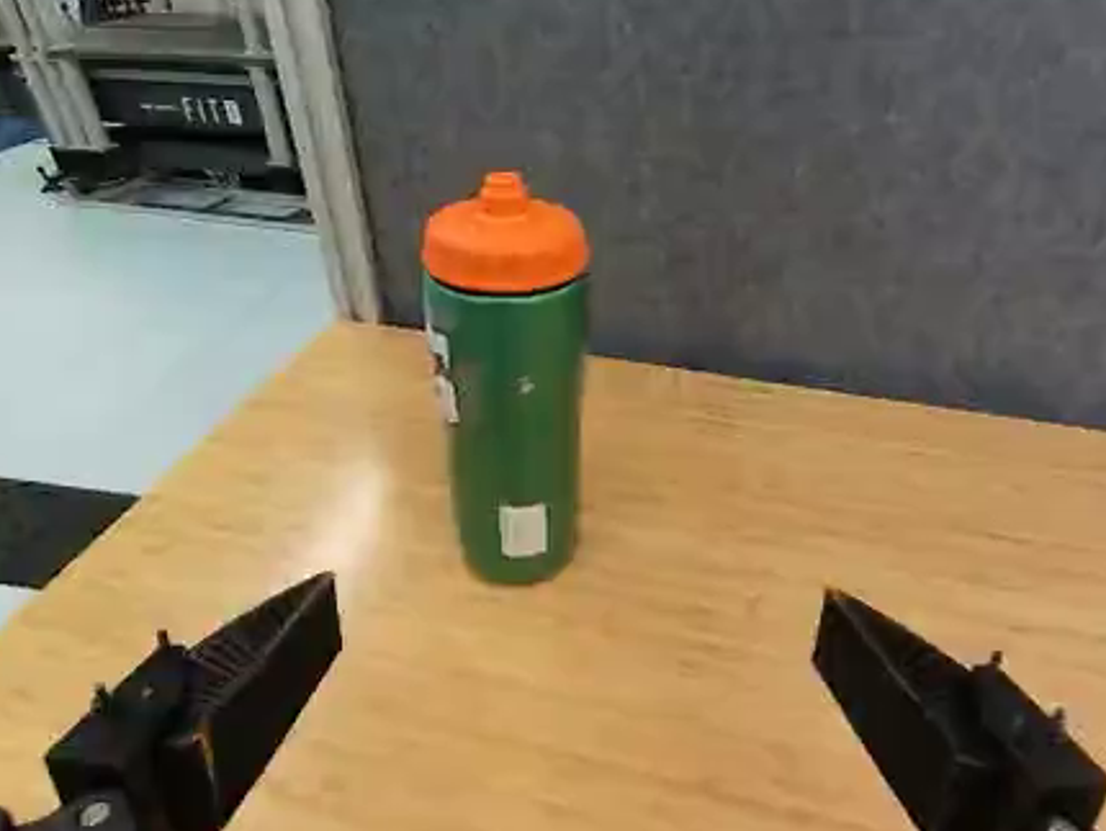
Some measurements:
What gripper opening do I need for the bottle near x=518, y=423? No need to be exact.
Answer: Roughly 7 centimeters
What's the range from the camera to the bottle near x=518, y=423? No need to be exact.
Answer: Roughly 28 centimeters
